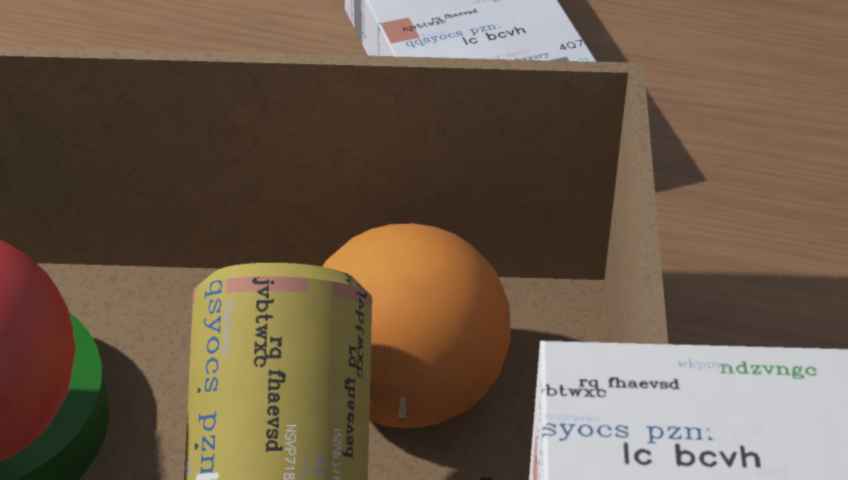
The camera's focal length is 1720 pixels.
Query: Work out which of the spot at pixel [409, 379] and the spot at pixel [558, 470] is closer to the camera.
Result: Pretty sure it's the spot at pixel [558, 470].
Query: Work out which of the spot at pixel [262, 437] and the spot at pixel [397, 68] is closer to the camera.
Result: Pretty sure it's the spot at pixel [262, 437].
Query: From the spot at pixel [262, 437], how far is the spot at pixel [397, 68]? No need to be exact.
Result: 7 in
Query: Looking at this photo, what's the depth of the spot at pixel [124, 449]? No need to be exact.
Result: The depth is 27 in.
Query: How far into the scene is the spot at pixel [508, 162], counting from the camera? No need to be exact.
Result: It's about 28 in away.
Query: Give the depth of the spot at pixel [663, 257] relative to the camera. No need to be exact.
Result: Somewhere near 30 in.
